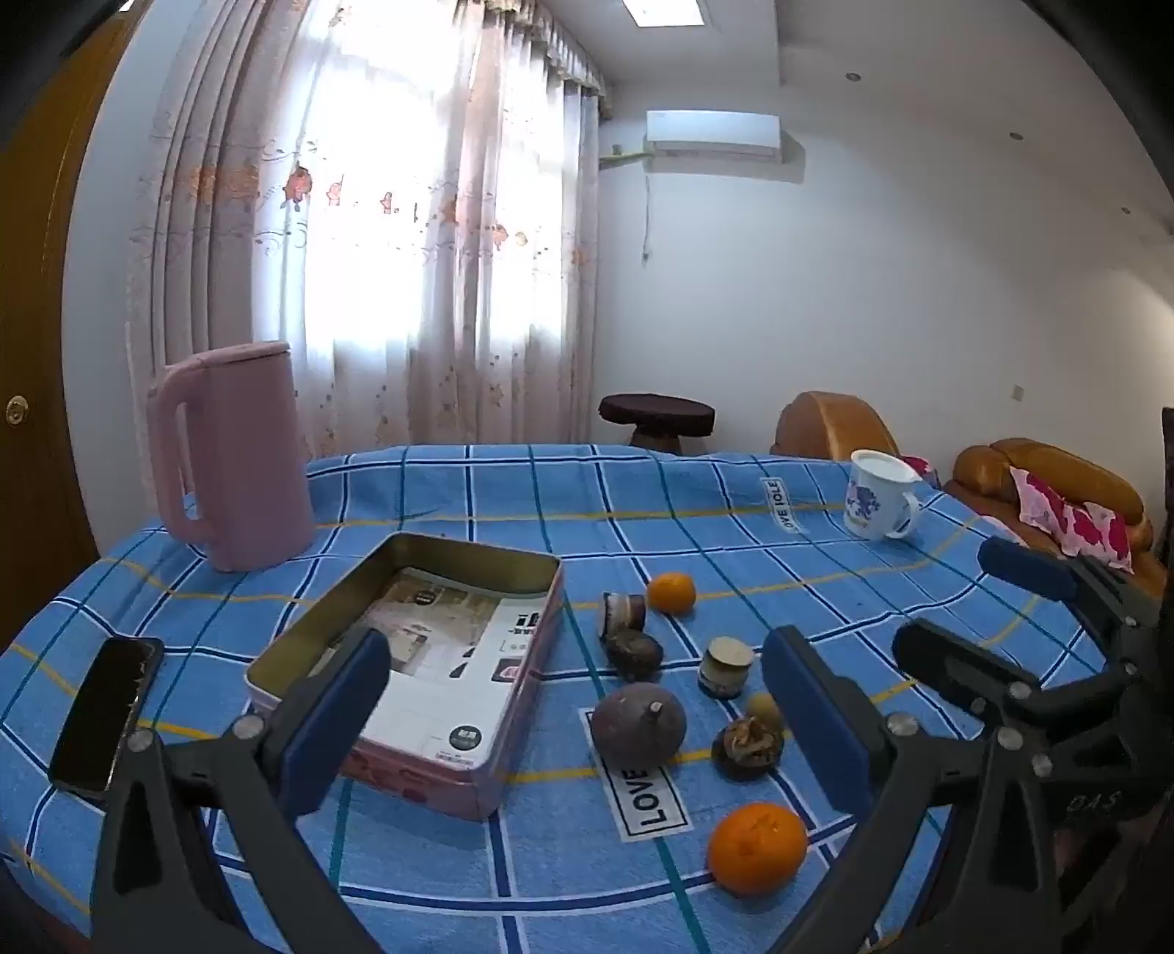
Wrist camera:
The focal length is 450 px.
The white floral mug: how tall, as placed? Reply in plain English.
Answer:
I'd say 0.094 m.
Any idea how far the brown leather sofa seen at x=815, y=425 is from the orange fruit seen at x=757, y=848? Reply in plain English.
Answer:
My estimate is 1.602 m.
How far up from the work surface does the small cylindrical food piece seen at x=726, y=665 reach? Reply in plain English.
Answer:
It's 0.027 m tall.
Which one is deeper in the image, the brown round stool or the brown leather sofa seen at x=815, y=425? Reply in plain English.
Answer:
I think the brown round stool.
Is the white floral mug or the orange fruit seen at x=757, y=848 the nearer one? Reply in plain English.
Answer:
Looks like the orange fruit.
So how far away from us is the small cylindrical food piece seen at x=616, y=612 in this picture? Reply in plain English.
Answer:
It's roughly 0.308 m from the lens.
